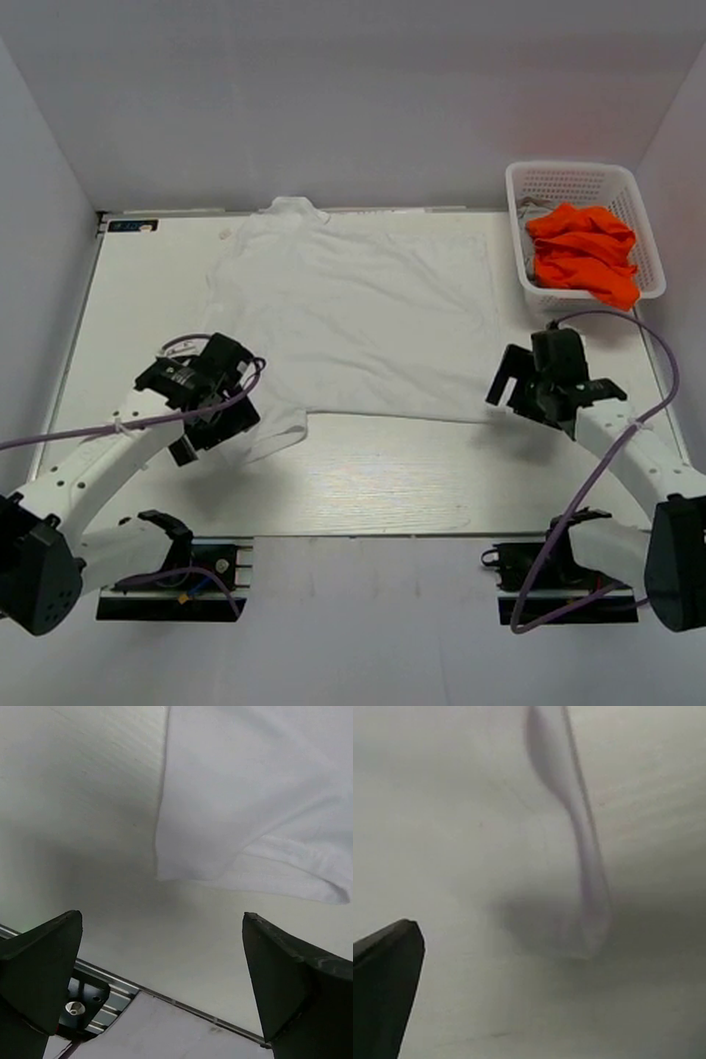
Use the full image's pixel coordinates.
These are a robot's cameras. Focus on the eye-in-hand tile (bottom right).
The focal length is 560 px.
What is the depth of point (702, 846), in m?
0.173
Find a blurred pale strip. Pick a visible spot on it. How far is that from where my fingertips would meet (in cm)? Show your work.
Where the fingertips would meet: pixel (570, 936), depth ≈ 14.9 cm
Blurred pale strip: pixel (558, 781), depth ≈ 17.7 cm
Ahead = object depth - fingertip depth = 17.7 - 14.9 = 2.8 cm
Right of the fingertips ≈ -0.5 cm
Down from the fingertips ≈ -4.6 cm
Distance = √(ahead² + right² + down²) = √(2.8² + (-0.5)² + (-4.6)²) = 5.4 cm
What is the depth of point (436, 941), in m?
0.205
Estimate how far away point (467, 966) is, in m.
0.205
